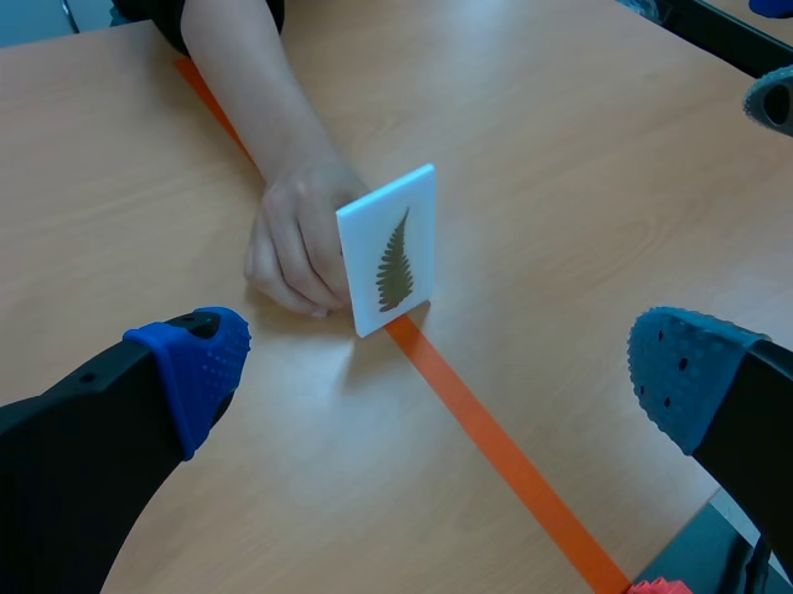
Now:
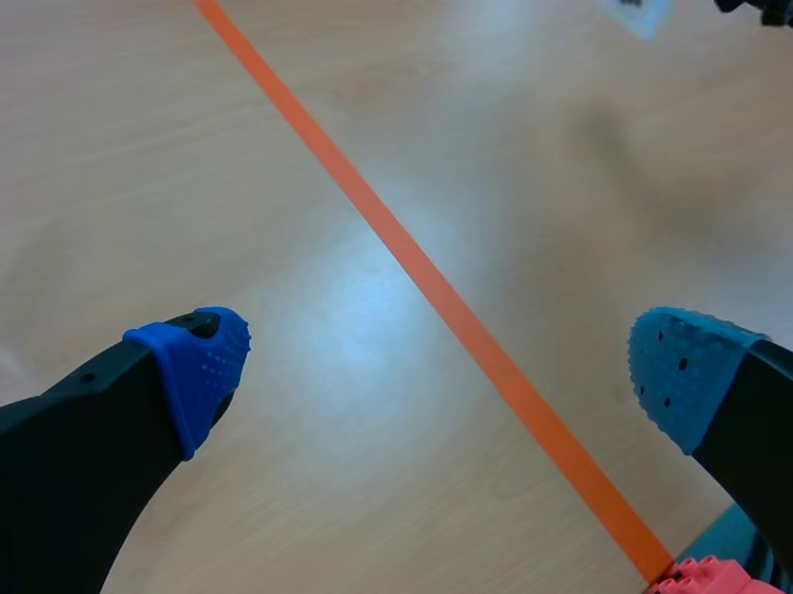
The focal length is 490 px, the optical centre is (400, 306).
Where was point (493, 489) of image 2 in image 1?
[460, 522]
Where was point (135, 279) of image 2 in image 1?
[120, 332]
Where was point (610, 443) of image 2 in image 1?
[569, 473]
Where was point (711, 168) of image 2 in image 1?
[662, 206]
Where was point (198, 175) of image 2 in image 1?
[179, 230]
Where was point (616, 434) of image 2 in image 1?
[574, 465]
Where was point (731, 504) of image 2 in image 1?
[682, 527]
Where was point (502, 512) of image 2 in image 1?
[468, 544]
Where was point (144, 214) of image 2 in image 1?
[128, 270]
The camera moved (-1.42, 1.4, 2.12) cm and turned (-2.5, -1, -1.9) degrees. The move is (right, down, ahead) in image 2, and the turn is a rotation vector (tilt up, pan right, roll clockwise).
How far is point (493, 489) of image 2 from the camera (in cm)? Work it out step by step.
Match in image 1: (460, 522)
Lens distortion: small
Corrected for the turn = (460, 522) rotated by (2.5, 1, 1.9) degrees = (461, 499)
Parallax in x = 461 - 493 = -32 px
Pixels from centre = 461 - 400 = 61 px
Depth = (focal length * move right - pixels from centre * move ahead) / parallax = (490 * (-1.42) - 61 * 2.12) / (-32) = (-695.8 - 129.32) / (-32) = -825.12 / (-32) = 25.8 cm
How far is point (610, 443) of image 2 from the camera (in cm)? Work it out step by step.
Match in image 1: (569, 473)
Lens distortion: small
Corrected for the turn = (569, 473) rotated by (2.5, 1, 1.9) degrees = (571, 456)
Parallax in x = 571 - 610 = -39 px
Pixels from centre = 571 - 400 = 171 px
Depth = (focal length * move right - pixels from centre * move ahead) / parallax = (490 * (-1.42) - 171 * 2.12) / (-39) = (-695.8 - 362.52) / (-39) = -1058.32 / (-39) = 27.1 cm
